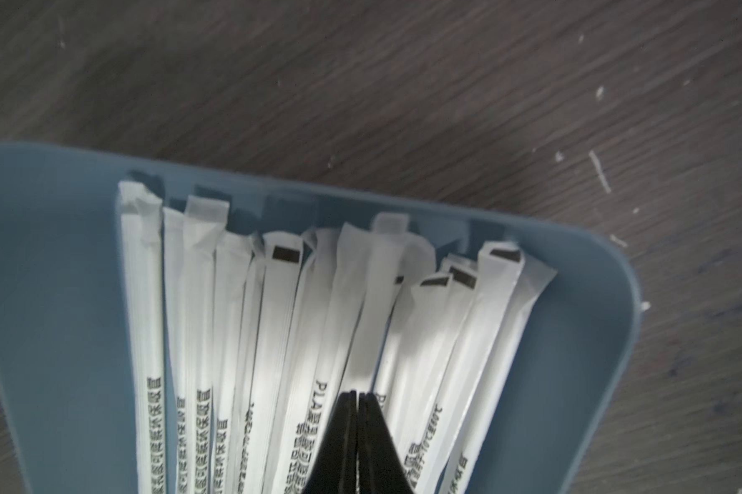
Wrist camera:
Q1. Report fingertip-to-box at (280, 319) range. Use a full sentence.
A1. The straight-line distance between the gripper tips and the box at (280, 319) is 4.3 cm.

